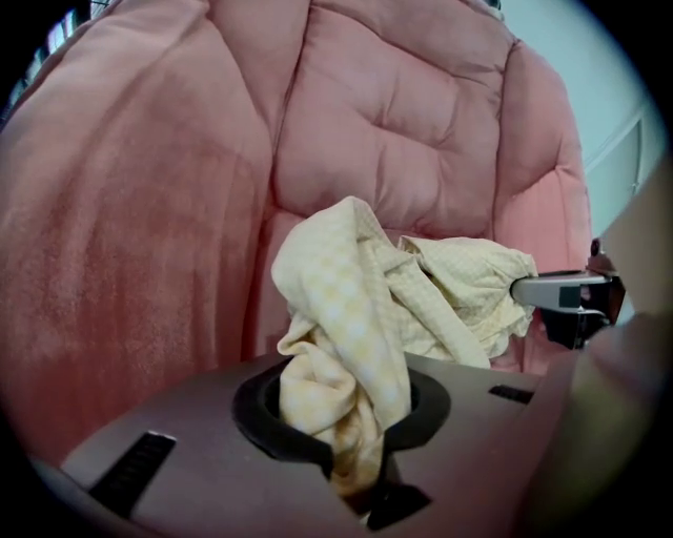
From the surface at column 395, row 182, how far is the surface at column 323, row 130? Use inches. It's about 4.4 in.
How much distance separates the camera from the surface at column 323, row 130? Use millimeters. Roughly 141 mm from the viewpoint.
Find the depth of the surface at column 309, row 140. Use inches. It's about 5.6 in away.
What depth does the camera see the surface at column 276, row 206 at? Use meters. It's about 0.168 m away.
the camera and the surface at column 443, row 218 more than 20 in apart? no
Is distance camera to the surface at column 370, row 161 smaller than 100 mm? no
